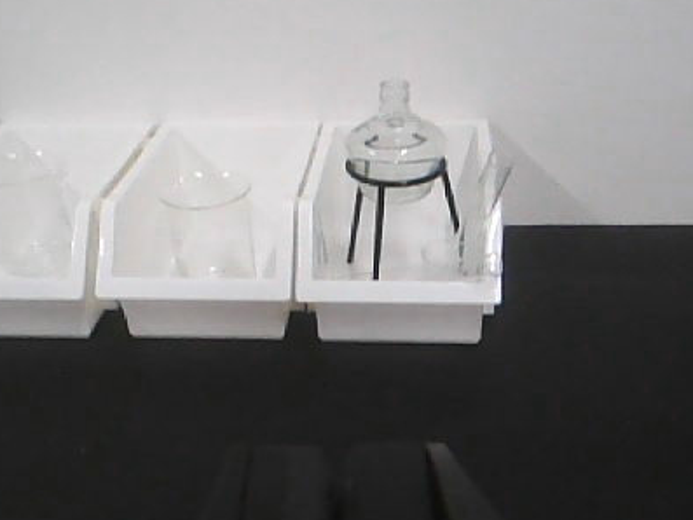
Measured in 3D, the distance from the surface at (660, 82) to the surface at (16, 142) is 59.8 cm.
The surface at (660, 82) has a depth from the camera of 77.6 cm.
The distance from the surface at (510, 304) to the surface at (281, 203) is 21.4 cm.
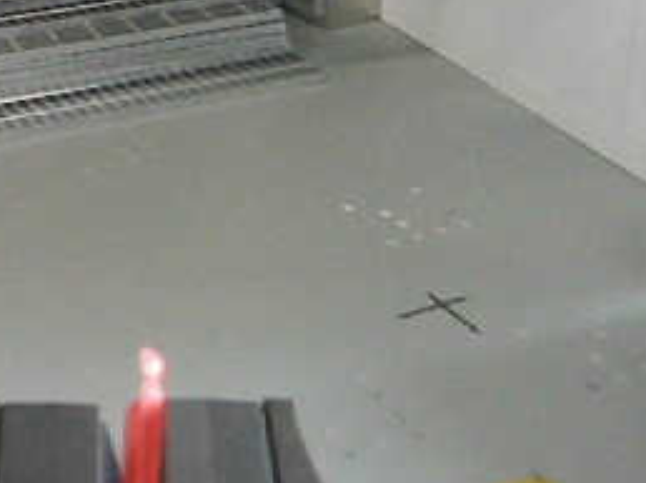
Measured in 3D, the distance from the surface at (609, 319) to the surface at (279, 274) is 54.2 cm.
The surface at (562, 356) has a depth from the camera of 200.2 cm.
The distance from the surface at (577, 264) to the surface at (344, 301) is 42.9 cm.
